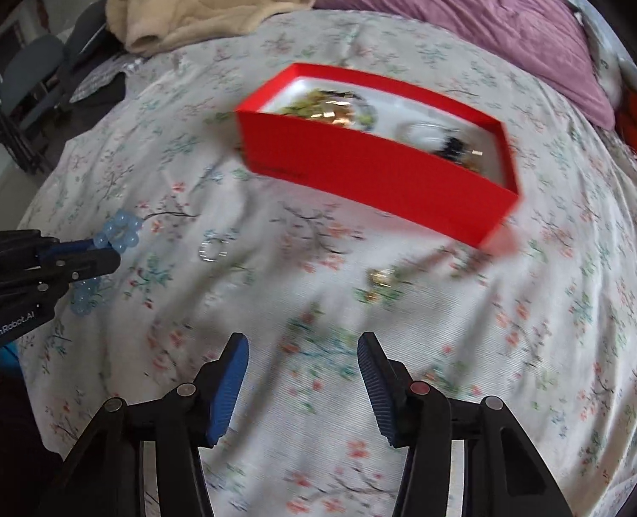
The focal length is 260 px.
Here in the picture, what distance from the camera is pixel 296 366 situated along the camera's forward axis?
0.125m

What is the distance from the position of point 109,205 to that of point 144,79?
1.579 ft

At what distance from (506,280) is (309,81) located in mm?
213

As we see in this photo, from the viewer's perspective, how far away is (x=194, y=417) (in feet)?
0.198

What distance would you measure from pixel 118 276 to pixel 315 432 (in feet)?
0.538

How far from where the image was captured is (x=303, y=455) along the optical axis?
10.1cm

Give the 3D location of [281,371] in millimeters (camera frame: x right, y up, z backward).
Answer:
(-18, -57, -123)

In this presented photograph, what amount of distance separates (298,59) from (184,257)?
317mm

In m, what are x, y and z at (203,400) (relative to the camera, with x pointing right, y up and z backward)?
(-0.035, -0.044, -0.067)

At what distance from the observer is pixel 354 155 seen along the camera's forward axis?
5.52 inches

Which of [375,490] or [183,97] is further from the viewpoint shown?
[183,97]

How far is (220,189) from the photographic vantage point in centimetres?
17.5

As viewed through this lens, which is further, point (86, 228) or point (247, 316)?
point (86, 228)

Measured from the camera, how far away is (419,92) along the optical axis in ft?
0.535

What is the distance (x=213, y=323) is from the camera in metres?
0.136

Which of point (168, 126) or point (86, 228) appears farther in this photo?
point (168, 126)

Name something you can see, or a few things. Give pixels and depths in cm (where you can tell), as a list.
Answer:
- silver ring (212, 250)
- beige blanket (194, 15)
- red box (367, 181): 15.3 cm
- purple pillow (482, 32)

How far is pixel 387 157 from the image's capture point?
0.433 feet
